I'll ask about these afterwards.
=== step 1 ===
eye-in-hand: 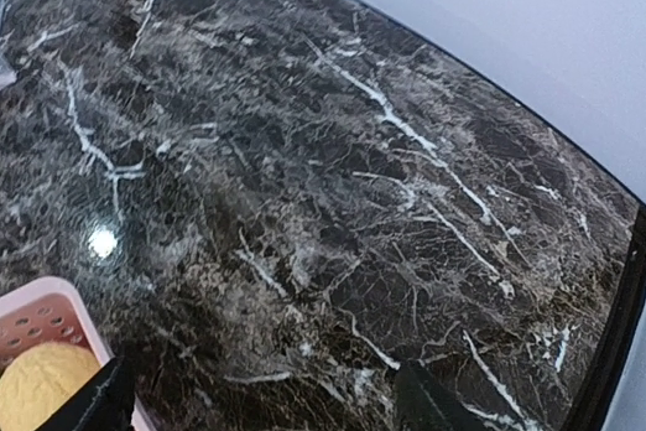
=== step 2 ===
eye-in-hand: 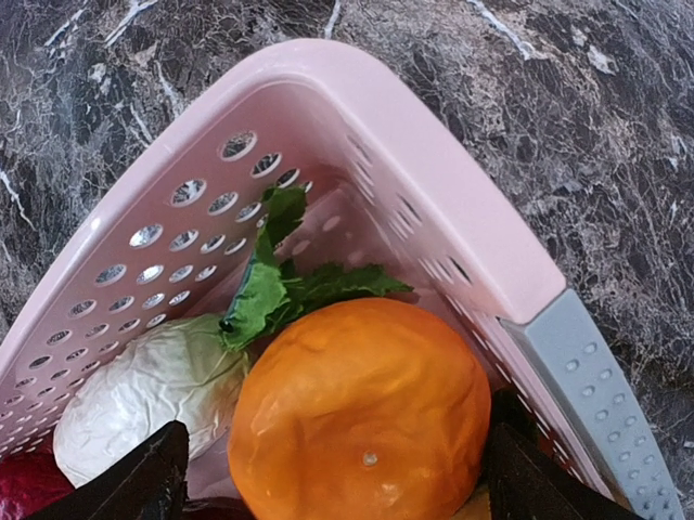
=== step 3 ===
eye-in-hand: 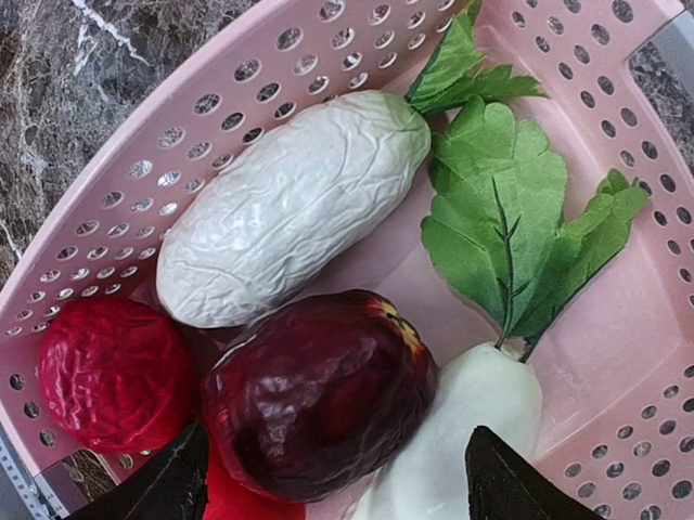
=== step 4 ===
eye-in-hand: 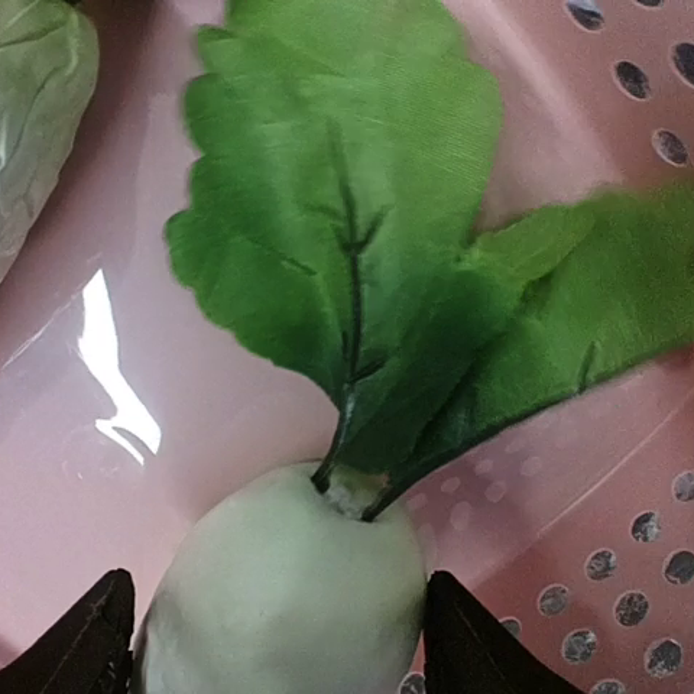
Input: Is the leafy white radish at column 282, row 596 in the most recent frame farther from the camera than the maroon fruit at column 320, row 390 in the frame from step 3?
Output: no
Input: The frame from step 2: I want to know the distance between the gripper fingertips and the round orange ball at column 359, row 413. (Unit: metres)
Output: roughly 0.021 m
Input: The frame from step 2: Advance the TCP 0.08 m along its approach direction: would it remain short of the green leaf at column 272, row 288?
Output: no
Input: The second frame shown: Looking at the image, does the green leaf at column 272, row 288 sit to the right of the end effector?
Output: no
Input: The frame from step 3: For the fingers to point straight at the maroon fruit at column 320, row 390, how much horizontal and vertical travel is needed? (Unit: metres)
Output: left 0.005 m, up 0.011 m
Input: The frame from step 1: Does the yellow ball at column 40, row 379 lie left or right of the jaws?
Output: left
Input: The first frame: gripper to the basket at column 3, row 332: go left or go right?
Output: left
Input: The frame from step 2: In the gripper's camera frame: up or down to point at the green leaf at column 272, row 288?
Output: up
